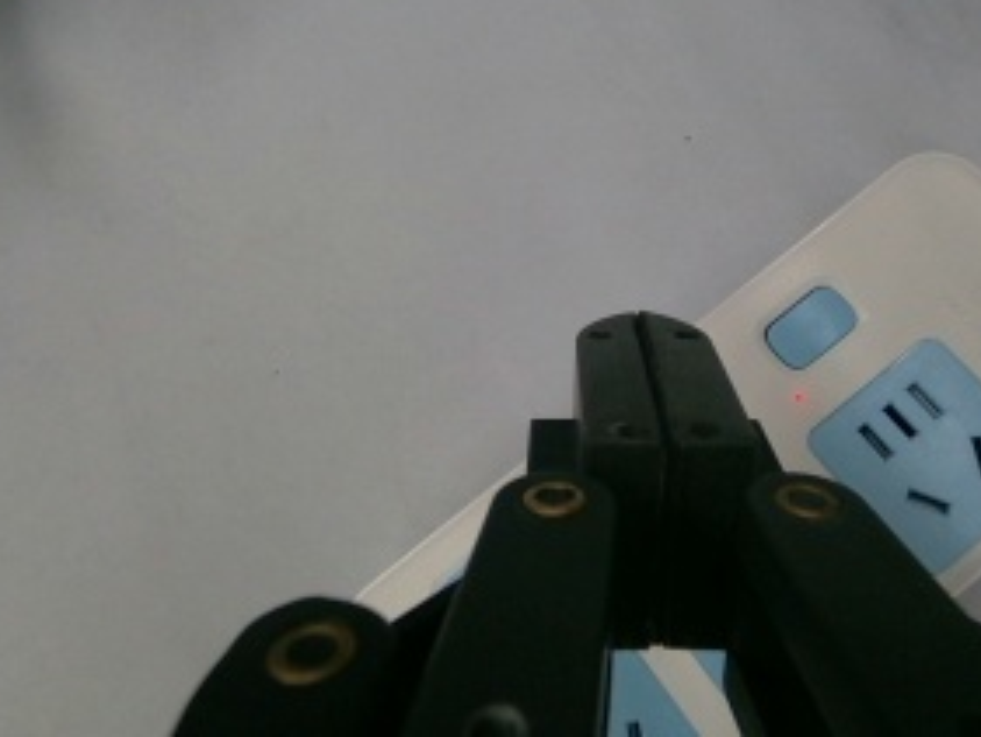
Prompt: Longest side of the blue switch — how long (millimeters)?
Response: Roughly 18 mm

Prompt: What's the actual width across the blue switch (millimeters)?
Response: Roughly 12 mm

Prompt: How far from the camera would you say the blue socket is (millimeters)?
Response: Roughly 144 mm

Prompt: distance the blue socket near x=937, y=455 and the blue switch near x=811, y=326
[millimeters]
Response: Roughly 34 mm

